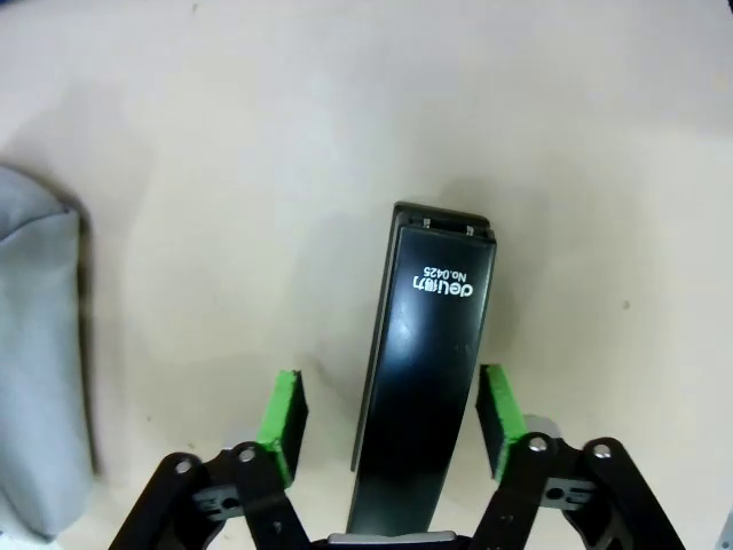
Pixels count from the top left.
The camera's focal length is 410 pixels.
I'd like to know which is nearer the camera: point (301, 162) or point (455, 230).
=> point (455, 230)
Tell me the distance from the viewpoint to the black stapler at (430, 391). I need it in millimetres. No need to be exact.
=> 112 millimetres
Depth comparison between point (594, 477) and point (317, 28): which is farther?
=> point (317, 28)
